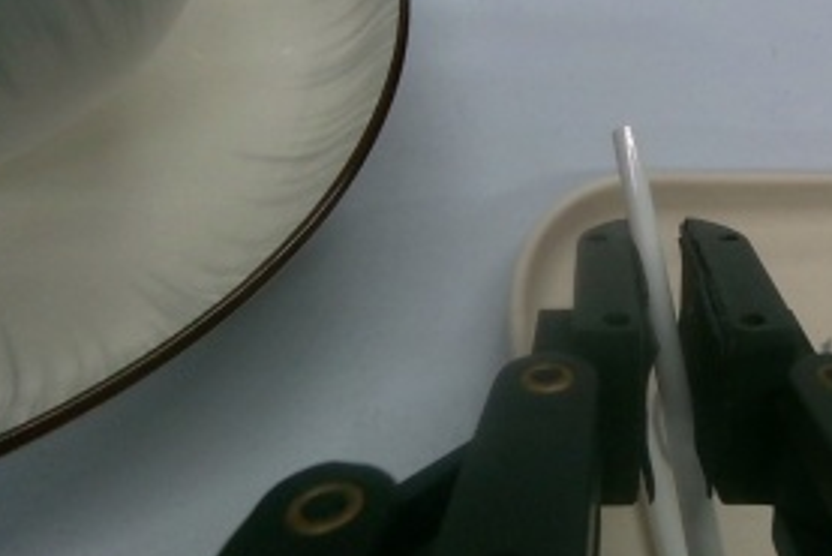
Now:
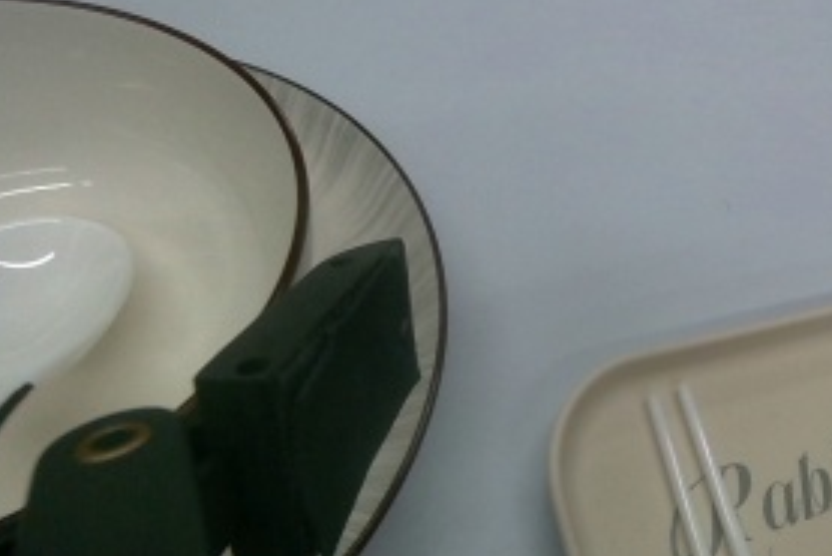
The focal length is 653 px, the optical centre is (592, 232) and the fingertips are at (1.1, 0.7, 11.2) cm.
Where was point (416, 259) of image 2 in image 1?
out of view
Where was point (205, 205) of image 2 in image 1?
out of view
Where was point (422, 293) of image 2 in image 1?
[375, 30]
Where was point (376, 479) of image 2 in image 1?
[260, 242]
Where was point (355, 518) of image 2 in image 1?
[225, 280]
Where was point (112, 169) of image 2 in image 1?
out of view
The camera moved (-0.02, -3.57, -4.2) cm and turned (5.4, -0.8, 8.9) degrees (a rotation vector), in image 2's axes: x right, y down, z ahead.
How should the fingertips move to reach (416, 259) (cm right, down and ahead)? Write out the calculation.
Match in image 1: out of view, so can't triangulate
Depth ≈ 17.4 cm
Right of the camera = (x - centre x) × depth / focal length = (416 - 592) × 17.4 / 653 = -4.7 cm
Down from the camera = (y - centre y) × depth / focal length = (259 - 232) × 17.4 / 653 = 0.7 cm
From the fingertips = (right, down, depth) - fingertips = (-4.7, 0.7, 17.4) - (1.1, 0.7, 11.2) = (-5.8, 0.0, 6.2) cm
Between the fingers? no
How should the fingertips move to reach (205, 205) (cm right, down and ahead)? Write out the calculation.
Match in image 1: out of view, so can't triangulate
Depth ≈ 16.2 cm
Right of the camera = (x - centre x) × depth / focal length = (205 - 592) × 16.2 / 653 = -9.6 cm
Down from the camera = (y - centre y) × depth / focal length = (205 - 232) × 16.2 / 653 = -0.7 cm
From the fingertips = (right, down, depth) - fingertips = (-9.6, -0.7, 16.2) - (1.1, 0.7, 11.2) = (-10.7, -1.4, 5.0) cm
Between the fingers? no
